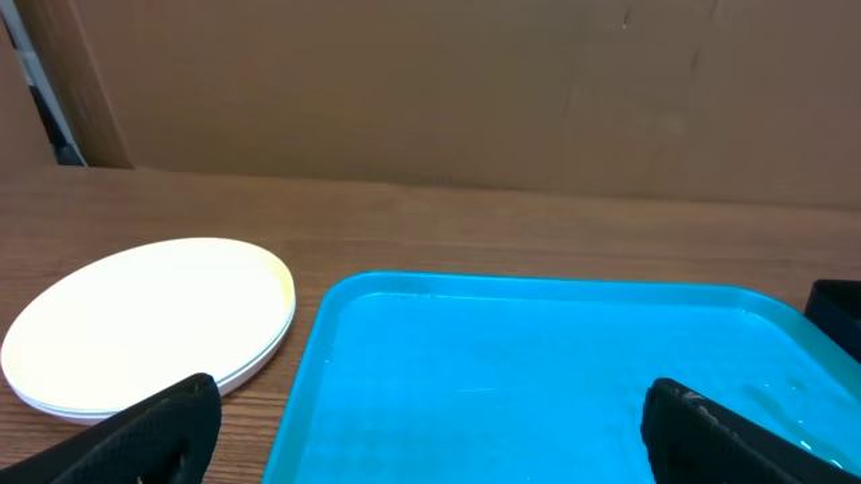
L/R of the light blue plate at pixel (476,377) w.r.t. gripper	Right
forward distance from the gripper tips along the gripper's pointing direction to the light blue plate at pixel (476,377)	0.168 m
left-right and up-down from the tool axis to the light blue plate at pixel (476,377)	Right: 0.031 m, then down: 0.152 m
